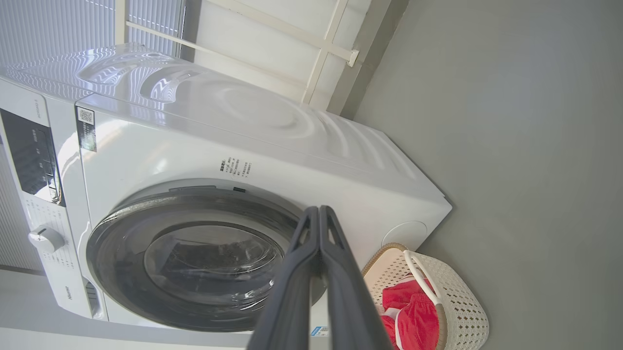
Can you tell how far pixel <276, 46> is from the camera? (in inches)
The estimated depth of pixel <276, 46> from the camera is 40.1 in.
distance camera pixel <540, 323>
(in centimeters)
Relative to the camera, pixel <540, 323> sits at a depth of 32.1 cm.
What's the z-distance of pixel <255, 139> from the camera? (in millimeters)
Pixel <255, 139> lies at roughly 394 mm from the camera.
